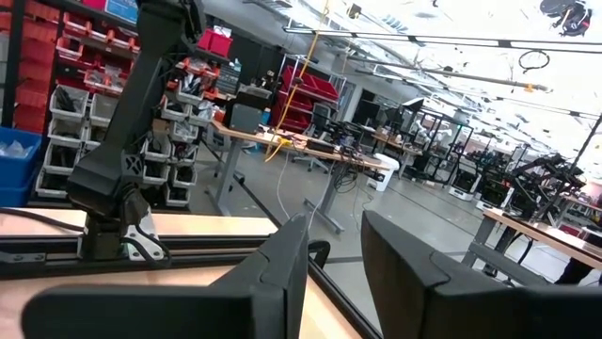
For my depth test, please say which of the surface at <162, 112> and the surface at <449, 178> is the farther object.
the surface at <449, 178>
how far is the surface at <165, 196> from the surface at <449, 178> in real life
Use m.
approx. 4.92 meters
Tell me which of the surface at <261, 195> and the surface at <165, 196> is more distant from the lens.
the surface at <261, 195>
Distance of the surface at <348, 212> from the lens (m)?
approx. 3.52 meters
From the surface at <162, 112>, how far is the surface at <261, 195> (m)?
approx. 1.51 meters
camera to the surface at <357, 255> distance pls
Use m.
approx. 2.62 meters
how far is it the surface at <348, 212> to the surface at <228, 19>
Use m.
approx. 3.39 meters
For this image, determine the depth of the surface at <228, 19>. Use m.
approx. 4.56 meters
